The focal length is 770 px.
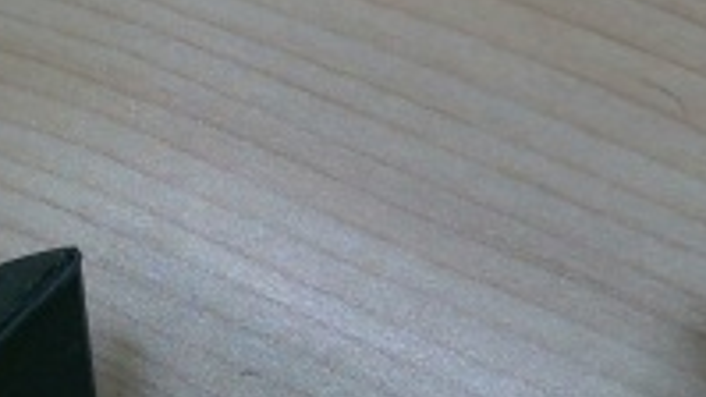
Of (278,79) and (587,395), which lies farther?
(278,79)

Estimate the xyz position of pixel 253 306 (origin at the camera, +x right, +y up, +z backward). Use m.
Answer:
(-0.013, -0.015, -0.104)

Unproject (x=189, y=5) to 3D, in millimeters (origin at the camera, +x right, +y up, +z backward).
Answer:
(-26, 31, -124)

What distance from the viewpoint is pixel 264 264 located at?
10.6cm

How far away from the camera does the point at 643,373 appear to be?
0.099 meters

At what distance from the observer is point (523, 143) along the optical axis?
0.114 metres

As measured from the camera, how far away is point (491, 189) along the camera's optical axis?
0.363 ft

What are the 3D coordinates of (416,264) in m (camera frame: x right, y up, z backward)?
(0.009, -0.009, -0.106)

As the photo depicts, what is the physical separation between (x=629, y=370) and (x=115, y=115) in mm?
82

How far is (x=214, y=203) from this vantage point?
0.110 m

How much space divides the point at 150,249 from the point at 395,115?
41 millimetres

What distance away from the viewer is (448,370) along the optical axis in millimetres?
100

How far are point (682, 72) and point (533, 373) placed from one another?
5.3 cm

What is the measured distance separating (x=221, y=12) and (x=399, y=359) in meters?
0.062

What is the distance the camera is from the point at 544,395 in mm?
98

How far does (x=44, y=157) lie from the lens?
0.372ft

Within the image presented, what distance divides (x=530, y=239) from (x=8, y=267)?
0.218 ft

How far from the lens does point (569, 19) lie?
122 mm
